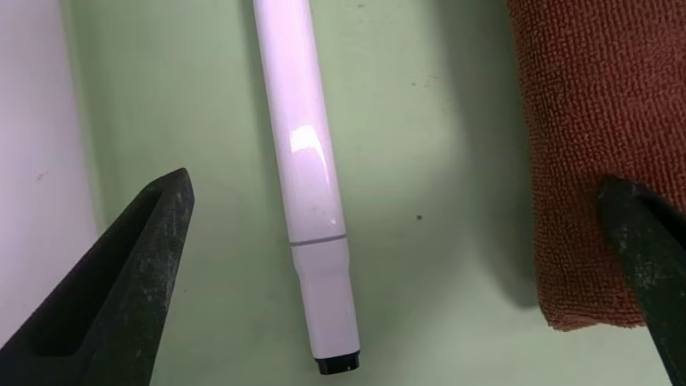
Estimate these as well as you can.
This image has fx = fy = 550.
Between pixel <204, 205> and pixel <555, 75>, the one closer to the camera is pixel <555, 75>.
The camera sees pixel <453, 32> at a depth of 16.3 centimetres.
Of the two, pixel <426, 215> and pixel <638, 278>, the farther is pixel <426, 215>.
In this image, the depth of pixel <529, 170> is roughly 16.2 centimetres.
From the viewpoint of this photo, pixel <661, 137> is 11.4 centimetres away.
